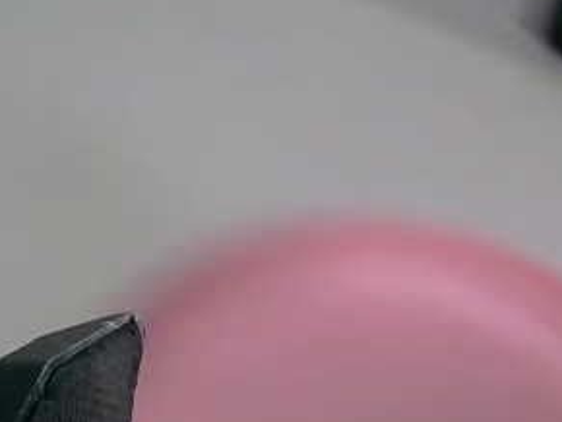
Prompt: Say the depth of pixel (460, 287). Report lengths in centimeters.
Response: 29 centimeters

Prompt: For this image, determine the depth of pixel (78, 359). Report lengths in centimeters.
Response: 8 centimeters

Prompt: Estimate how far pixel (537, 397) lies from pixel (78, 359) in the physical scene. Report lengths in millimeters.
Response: 221 millimeters

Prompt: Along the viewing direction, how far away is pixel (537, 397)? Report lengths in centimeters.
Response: 26 centimeters

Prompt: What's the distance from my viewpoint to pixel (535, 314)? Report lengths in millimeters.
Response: 279 millimeters

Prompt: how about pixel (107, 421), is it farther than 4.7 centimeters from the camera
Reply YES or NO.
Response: YES

